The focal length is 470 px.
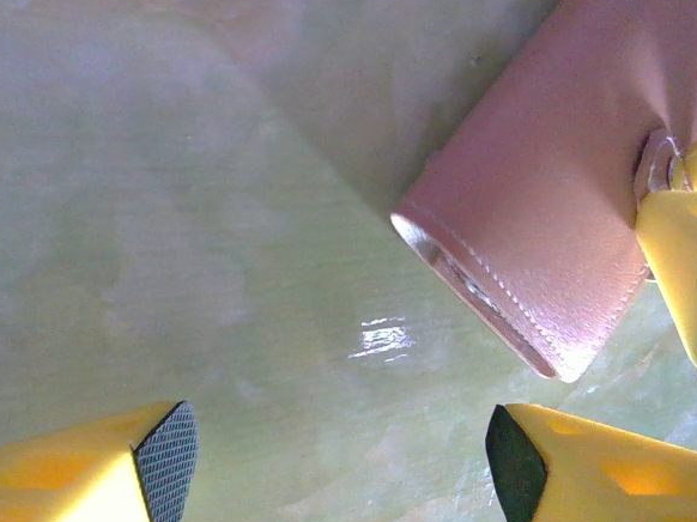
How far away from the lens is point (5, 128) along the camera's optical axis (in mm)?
75

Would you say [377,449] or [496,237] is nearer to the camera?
[496,237]

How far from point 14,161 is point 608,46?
12.2 cm

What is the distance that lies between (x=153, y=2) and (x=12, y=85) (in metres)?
0.027

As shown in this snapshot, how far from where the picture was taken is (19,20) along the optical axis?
72 millimetres

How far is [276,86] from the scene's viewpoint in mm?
92

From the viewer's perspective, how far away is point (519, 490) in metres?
0.083

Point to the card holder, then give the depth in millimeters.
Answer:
(541, 202), 104 millimeters

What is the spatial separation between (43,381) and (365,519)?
3.43 inches

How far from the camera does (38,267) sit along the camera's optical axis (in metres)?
0.081

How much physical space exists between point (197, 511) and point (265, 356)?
0.127 feet

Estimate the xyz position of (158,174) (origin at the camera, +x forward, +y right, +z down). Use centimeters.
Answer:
(8.6, -3.5, -1.6)

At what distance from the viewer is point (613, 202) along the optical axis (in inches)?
4.41

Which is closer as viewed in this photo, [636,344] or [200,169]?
[200,169]

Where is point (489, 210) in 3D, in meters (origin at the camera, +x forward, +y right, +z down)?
(0.099, 0.029, -0.011)

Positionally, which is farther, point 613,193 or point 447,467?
point 447,467

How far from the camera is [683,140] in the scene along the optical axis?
0.118m

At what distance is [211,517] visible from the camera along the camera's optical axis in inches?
4.21
